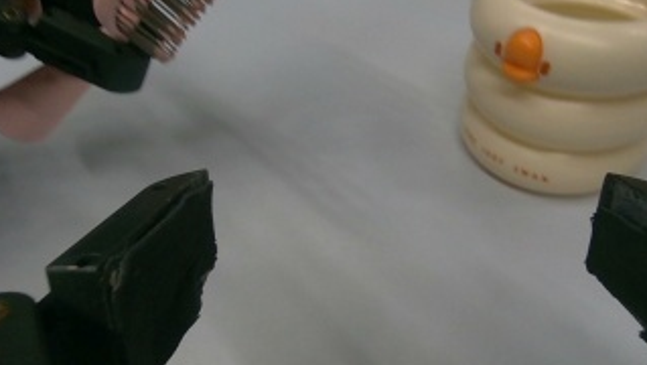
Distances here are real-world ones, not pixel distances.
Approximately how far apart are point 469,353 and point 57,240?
0.745 ft

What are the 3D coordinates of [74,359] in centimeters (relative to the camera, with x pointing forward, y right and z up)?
(6.6, -3.5, -2.5)

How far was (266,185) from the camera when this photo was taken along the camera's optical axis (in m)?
0.264

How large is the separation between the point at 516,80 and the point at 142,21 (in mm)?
149

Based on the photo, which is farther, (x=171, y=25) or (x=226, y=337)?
(x=226, y=337)

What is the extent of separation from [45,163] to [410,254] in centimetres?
25.0

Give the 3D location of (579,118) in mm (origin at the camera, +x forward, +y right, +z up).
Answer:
(185, 112, 28)

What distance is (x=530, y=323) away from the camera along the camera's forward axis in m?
0.187

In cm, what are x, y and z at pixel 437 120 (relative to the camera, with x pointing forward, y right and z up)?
(28.0, 7.4, 4.0)

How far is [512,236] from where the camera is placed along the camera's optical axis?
0.710 ft

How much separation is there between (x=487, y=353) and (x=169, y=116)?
256 millimetres

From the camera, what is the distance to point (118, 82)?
18.8cm

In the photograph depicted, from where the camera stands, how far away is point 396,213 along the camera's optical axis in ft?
0.776

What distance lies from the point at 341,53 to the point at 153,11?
20.7 cm

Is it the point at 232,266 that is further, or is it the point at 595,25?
the point at 232,266

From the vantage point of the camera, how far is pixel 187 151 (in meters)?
0.295

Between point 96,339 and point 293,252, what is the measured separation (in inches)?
6.60

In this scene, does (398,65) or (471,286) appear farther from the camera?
(398,65)

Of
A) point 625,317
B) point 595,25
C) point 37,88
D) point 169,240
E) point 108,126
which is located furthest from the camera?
point 108,126

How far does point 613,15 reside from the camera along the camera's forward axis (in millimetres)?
223

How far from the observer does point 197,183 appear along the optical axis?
0.085m

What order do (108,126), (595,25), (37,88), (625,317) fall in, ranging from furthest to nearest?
1. (108,126)
2. (37,88)
3. (625,317)
4. (595,25)

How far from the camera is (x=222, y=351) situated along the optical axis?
7.93 inches
